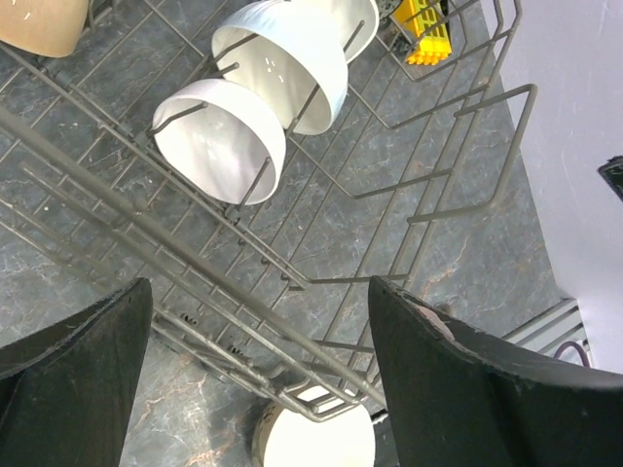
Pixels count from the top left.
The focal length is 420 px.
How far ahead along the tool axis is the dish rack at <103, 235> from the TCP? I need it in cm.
14.7
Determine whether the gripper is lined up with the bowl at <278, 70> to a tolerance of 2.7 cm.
No
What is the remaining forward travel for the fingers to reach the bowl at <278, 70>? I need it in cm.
26.0
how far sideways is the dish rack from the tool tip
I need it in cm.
13.3 to the left
